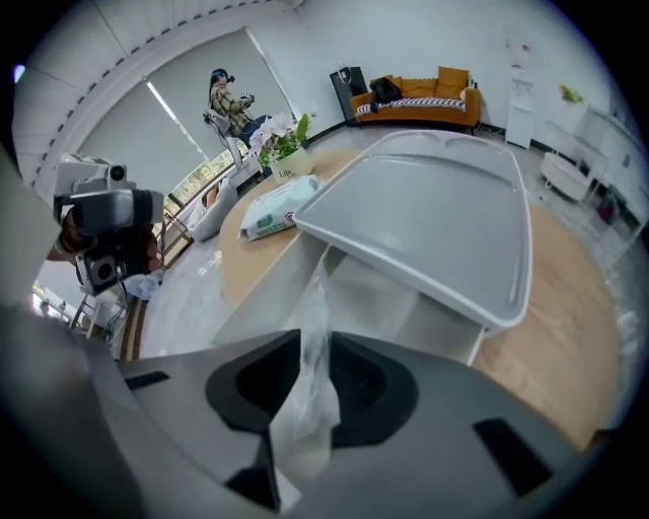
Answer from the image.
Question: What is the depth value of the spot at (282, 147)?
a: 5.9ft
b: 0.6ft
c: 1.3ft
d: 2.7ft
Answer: c

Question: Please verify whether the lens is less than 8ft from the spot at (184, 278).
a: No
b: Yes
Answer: b

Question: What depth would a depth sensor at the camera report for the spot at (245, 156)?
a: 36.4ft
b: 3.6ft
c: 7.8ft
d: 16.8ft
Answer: c

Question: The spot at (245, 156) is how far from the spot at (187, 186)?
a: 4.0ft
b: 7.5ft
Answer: a

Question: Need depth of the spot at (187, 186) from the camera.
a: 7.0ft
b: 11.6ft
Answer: a

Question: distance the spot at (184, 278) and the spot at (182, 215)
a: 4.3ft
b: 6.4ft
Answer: a

